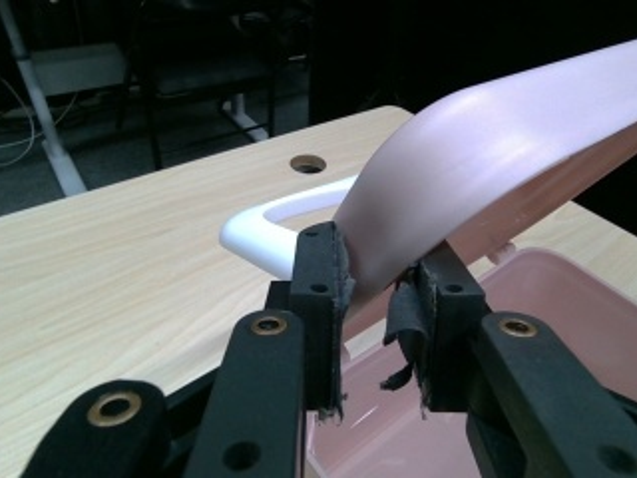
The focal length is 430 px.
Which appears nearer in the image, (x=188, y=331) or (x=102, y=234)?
(x=188, y=331)

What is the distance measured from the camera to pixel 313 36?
1.357 meters

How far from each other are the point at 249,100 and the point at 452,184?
2.136m

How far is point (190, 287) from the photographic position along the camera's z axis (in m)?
0.410

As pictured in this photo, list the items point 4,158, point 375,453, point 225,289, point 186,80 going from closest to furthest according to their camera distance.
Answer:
1. point 375,453
2. point 225,289
3. point 186,80
4. point 4,158

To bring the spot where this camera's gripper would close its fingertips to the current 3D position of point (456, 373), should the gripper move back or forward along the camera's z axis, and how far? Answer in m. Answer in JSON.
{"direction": "back", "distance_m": 0.036}

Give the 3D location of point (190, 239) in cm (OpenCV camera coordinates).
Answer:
(-13.5, 0.1, 46.1)

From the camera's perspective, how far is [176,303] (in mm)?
396

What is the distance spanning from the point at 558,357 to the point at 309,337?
4.0 centimetres

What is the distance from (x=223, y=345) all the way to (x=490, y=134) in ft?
1.072

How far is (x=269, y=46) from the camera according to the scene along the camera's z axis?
1.462 meters

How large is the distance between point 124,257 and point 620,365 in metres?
0.427

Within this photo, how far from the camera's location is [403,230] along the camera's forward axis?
8.9 cm

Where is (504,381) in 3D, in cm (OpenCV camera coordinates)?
(2.6, 2.0, 5.9)

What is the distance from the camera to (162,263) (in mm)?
432

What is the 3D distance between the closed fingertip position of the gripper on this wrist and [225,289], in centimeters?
31.8

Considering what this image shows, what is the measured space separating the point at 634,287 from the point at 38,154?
189.4cm

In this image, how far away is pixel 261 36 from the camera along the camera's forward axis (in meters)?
1.500

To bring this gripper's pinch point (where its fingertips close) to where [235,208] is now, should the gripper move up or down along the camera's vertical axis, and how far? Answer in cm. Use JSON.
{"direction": "up", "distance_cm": 4.4}

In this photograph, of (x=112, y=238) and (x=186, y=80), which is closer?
(x=112, y=238)

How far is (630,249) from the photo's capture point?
0.494 metres

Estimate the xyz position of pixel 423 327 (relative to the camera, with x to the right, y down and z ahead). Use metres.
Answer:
(0.019, 0.016, 0.079)

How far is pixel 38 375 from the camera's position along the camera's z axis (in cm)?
33.5

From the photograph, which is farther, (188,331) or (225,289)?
(225,289)

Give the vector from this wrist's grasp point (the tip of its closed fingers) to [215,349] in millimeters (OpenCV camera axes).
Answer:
(-98, 85, 249)

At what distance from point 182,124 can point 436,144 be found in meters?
2.002

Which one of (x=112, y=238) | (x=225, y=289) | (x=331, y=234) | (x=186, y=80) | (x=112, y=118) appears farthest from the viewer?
(x=112, y=118)
